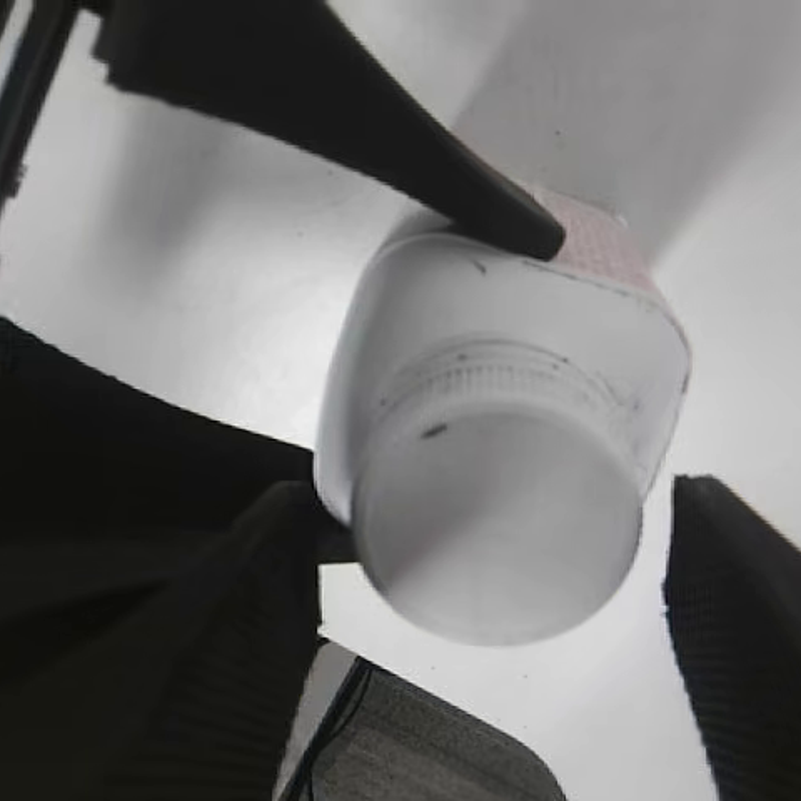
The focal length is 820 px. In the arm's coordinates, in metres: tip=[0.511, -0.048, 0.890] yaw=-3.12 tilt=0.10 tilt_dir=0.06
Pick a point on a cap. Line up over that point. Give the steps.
Cap: at (496, 519)
Spot straight below the gripper: (495, 542)
Offset right in the image: about 0.001 m
Offset up in the image: about 0.013 m
Image right, in the arm's axes = (cos(yaw), sin(yaw)) = (cos(-3.12), sin(-3.12)) = (-1.000, -0.022)
Image up, in the arm's axes = (-sin(yaw), cos(yaw)) = (0.022, -1.000)
Move = offset right * image right + offset up * image up = 0.001 * (-1.000, -0.022) + 0.013 * (0.022, -1.000) = (-0.001, -0.013) m
Target = tip + move = (0.511, -0.048) + (-0.001, -0.013) = (0.510, -0.061) m
Distance to move = sqrt((-0.001)^2 + (-0.013)^2) = 0.013 m
Lined up before the move (within 0.02 m)? 0.013 < 0.02, so yes
